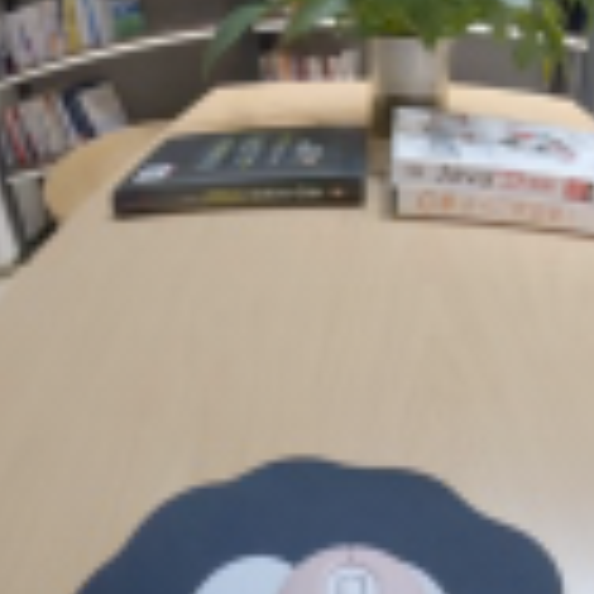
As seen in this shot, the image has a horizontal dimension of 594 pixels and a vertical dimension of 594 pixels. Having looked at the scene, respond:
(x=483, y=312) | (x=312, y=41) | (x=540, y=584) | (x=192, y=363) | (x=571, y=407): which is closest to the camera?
(x=540, y=584)

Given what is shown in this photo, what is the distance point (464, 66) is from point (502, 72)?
149 mm

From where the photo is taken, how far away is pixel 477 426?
272 mm

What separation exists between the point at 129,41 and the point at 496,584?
216.2 cm

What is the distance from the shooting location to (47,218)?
2.527m

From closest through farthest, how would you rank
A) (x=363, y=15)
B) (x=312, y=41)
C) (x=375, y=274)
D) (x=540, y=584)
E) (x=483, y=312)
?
(x=540, y=584), (x=483, y=312), (x=375, y=274), (x=363, y=15), (x=312, y=41)

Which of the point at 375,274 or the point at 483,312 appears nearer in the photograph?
the point at 483,312

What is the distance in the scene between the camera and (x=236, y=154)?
576 mm

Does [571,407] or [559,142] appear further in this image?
[559,142]

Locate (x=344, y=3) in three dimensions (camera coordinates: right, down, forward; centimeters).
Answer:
(4.3, -33.1, 54.5)

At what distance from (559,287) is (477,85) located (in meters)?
1.874

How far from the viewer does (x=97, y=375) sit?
33.3 centimetres

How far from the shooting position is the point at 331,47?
198.1 cm

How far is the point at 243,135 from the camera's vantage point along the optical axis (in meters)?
0.633

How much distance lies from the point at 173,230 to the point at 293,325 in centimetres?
19.6

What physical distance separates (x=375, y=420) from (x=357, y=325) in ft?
0.279

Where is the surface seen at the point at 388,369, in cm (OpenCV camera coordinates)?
(5.3, 4.1, 31.5)

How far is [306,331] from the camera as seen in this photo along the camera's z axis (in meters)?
0.352

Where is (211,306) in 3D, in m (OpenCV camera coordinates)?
(-0.059, 0.005, 0.385)

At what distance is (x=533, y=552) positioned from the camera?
0.662 feet

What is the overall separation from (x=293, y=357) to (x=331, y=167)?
251mm

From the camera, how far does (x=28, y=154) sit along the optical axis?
7.215 ft
